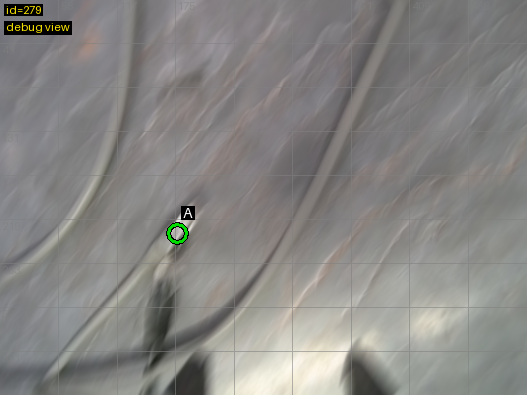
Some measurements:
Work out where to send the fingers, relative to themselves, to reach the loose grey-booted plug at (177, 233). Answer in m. Left by 0.048 metres; up by 0.007 metres; forward by 0.065 metres.
